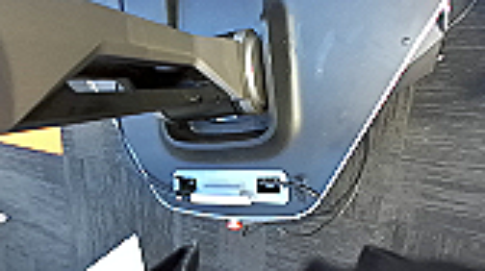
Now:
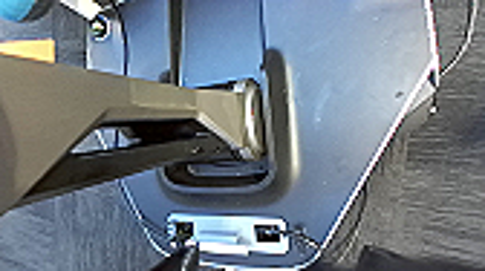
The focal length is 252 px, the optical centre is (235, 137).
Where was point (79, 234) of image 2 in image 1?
[89, 197]
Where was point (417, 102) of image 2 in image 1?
[424, 47]
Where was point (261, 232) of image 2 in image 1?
[262, 184]
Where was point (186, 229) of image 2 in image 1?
[190, 184]
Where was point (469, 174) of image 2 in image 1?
[472, 128]
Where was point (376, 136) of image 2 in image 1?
[379, 86]
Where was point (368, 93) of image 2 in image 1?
[372, 40]
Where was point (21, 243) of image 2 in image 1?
[36, 207]
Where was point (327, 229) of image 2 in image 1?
[327, 178]
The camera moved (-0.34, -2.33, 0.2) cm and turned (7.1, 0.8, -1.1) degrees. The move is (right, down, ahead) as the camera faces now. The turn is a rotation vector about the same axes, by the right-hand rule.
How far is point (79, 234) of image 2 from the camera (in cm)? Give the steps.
Match in image 1: (89, 197)
Lens distortion: small
Without the rotation = (89, 197) rotated by (-7.1, -0.8, 1.1) degrees = (77, 229)
Disparity in y = 229 - 234 = -5 px, too small to triangulate
Estimated depth ≈ 103.1 cm
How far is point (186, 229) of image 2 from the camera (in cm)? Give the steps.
Match in image 1: (190, 184)
Lens distortion: small
Without the rotation = (190, 184) rotated by (-7.1, -0.8, 1.1) degrees = (184, 216)
Disparity in y = 216 - 229 = -13 px
Pixels from centre = 216 - 137 = 79 px
Depth = (focal length × move down - pixels from centre × move ahead) / disparity = (252 × (-2.33) - 79 × 0.2) / (-13) = (-587.16 - 15.8) / (-13) = -602.96 / (-13) = 46.4 cm
